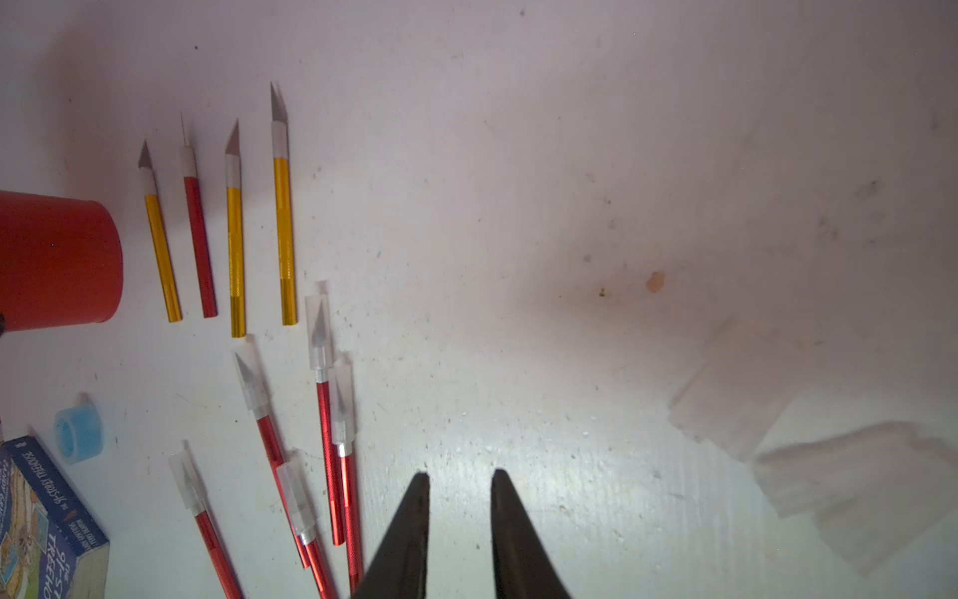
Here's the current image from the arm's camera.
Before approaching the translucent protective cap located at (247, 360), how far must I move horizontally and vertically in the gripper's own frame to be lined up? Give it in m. It's 0.153 m left and 0.054 m down in the gripper's frame.
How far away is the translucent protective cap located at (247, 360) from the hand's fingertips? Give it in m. Estimated at 0.207 m.
